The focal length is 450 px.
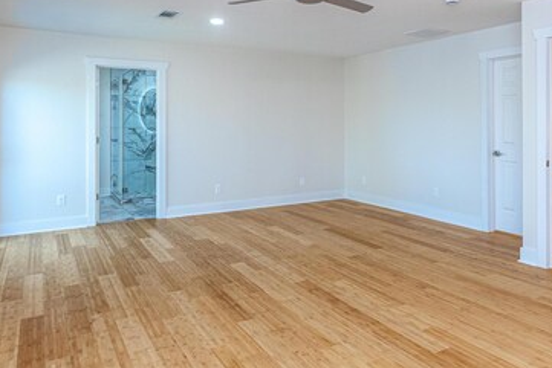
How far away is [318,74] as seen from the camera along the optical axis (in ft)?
24.7

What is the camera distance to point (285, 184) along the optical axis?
751 cm

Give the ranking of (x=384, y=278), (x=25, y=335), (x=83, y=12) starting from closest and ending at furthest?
(x=25, y=335) < (x=384, y=278) < (x=83, y=12)

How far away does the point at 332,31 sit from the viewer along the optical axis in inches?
209

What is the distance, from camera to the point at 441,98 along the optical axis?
581 cm

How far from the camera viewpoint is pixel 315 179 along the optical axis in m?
7.74

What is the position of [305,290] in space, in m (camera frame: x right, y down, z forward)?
(0.25, 0.83, 3.70)

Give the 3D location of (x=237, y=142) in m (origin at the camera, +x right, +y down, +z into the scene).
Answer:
(-0.55, -0.65, 7.13)

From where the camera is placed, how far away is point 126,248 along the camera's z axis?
17.3 feet

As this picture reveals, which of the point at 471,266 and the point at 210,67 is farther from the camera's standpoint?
the point at 210,67

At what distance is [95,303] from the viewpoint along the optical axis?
374 centimetres

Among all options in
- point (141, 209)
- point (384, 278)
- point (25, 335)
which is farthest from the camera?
point (141, 209)

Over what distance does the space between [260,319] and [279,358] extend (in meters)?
0.54

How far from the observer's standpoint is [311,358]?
266cm

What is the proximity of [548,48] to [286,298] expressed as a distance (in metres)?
3.08

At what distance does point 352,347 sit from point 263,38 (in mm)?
4415

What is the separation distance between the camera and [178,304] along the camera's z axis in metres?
3.60

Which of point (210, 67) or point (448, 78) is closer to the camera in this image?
point (448, 78)

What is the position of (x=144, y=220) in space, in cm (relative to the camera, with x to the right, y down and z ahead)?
(-171, 46, 663)

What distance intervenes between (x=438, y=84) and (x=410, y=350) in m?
4.19

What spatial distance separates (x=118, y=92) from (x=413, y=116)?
5099mm

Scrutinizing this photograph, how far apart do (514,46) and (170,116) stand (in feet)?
15.2

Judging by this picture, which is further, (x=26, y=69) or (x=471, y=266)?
(x=26, y=69)
